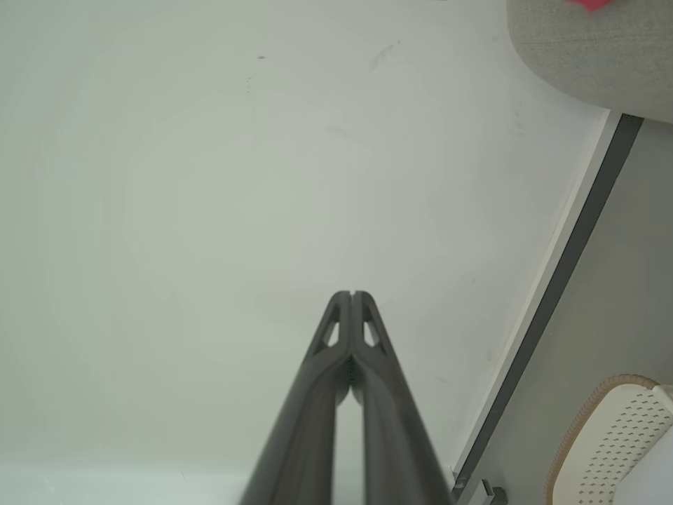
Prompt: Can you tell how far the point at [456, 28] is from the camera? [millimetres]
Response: The distance from the camera to the point at [456, 28] is 471 millimetres.

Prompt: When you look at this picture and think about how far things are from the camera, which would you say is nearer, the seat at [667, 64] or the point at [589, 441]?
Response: The seat at [667, 64] and the point at [589, 441] differ in depth, and the closer of them is the seat at [667, 64].

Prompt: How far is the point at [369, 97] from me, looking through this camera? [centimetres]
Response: The distance from the camera to the point at [369, 97] is 51 centimetres.

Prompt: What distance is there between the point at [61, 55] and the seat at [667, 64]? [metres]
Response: The point at [61, 55] and the seat at [667, 64] are 0.66 metres apart.

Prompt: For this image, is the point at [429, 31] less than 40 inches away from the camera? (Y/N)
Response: Y.

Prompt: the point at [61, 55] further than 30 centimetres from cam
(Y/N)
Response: Y.

